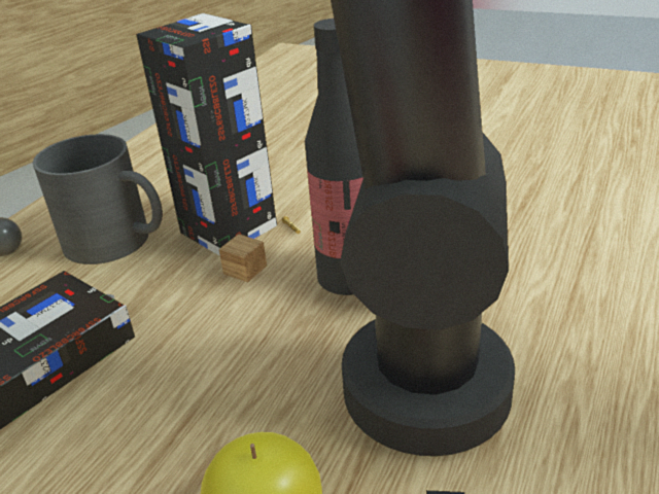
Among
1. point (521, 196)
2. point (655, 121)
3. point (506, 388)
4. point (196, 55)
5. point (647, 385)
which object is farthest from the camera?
point (655, 121)

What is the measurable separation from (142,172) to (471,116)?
22.38 inches

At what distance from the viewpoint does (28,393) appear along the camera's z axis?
511mm

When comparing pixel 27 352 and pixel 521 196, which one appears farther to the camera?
pixel 521 196

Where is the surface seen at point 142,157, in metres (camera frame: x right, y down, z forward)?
(-0.239, -0.114, 0.875)

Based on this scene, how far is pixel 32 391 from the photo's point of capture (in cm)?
51.4

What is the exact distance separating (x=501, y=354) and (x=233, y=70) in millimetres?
332

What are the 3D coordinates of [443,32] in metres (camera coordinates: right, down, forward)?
(0.055, -0.104, 0.329)

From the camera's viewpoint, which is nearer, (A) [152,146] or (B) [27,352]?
(B) [27,352]

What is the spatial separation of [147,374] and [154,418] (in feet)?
0.16

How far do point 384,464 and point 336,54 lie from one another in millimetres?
293

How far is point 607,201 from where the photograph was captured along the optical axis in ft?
2.33

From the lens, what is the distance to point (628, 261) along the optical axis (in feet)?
2.04

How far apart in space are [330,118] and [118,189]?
24.2cm

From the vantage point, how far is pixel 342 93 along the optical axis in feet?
1.70

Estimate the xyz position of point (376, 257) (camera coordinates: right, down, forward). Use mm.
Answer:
(26, 6, 384)

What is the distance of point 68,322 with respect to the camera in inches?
21.49

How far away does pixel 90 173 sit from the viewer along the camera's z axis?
62.7cm

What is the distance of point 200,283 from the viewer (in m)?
0.64

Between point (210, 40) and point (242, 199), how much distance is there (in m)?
0.16

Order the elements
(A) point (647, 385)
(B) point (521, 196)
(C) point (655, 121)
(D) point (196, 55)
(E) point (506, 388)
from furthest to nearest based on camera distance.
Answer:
(C) point (655, 121) > (B) point (521, 196) > (D) point (196, 55) > (A) point (647, 385) > (E) point (506, 388)

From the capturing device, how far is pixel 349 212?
1.841ft

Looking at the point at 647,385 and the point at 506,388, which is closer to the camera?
the point at 506,388
